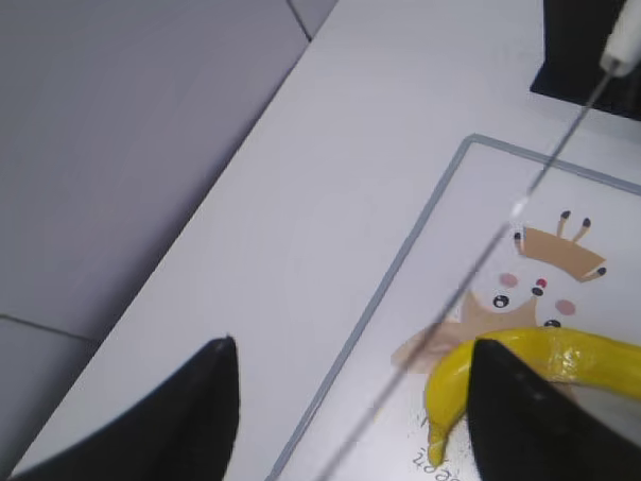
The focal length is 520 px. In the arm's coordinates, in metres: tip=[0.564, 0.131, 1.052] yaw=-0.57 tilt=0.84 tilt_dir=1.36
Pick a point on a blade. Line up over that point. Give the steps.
Blade: at (383, 397)
Going straight down, the gripper lands at: (491, 442)
Offset right in the picture ≈ -0.074 m
Offset up in the picture ≈ 0.031 m
Picture right, in the arm's axes = (cos(yaw), sin(yaw)) = (cos(-0.57), sin(-0.57)) = (0.842, -0.540)
Picture up, in the arm's axes = (-sin(yaw), cos(yaw)) = (0.540, 0.842)
Move = offset right · picture right + offset up · picture up = -0.074 · (0.842, -0.540) + 0.031 · (0.540, 0.842) = (-0.046, 0.066) m
Target = tip + move = (0.564, 0.131) + (-0.046, 0.066) = (0.518, 0.197) m
Length of the move = √((-0.046)² + 0.066²) = 0.080 m
Lined up already (within 0.02 m)? 0.080 ≥ 0.02, so no
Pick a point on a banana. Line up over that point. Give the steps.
Banana: at (565, 355)
Going straight down, the gripper lands at: (491, 442)
Offset right in the picture ≈ 0.054 m
Offset up in the picture ≈ 0.049 m
Picture right, in the arm's axes = (cos(yaw), sin(yaw)) = (cos(-0.57), sin(-0.57)) = (0.842, -0.540)
Picture up, in the arm's axes = (-sin(yaw), cos(yaw)) = (0.540, 0.842)
Move = offset right · picture right + offset up · picture up = 0.054 · (0.842, -0.540) + 0.049 · (0.540, 0.842) = (0.072, 0.012) m
Target = tip + move = (0.564, 0.131) + (0.072, 0.012) = (0.636, 0.143) m
Length of the move = √(0.072² + 0.012²) = 0.073 m
Lined up already (within 0.02 m)? 0.073 ≥ 0.02, so no
